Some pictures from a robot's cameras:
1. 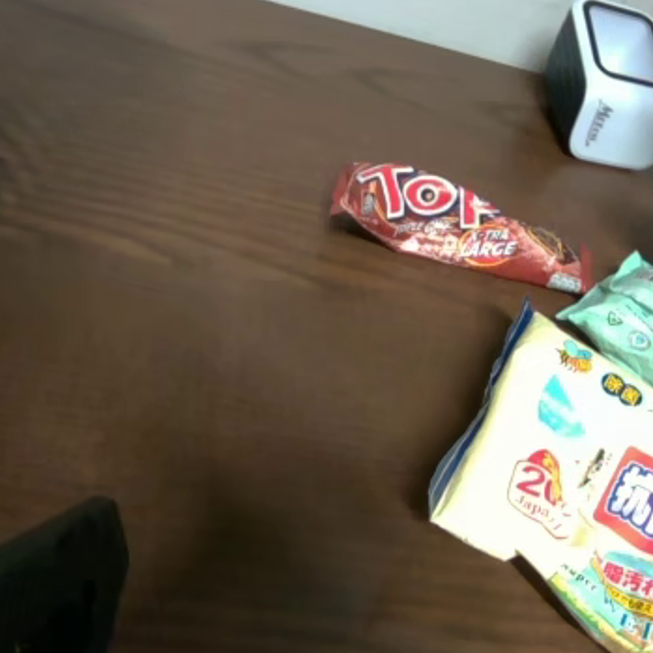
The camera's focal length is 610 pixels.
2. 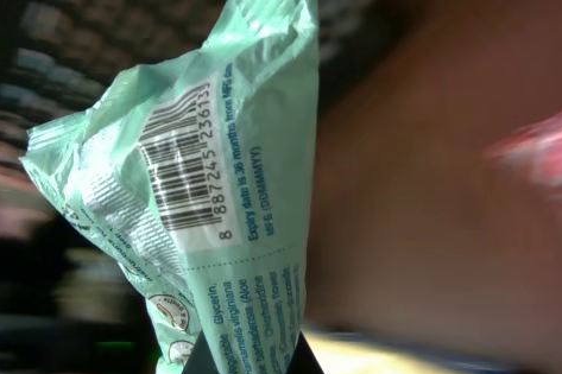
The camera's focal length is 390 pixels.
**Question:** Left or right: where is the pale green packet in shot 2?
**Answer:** Left.

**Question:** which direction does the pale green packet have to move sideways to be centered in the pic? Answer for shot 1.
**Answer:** Left.

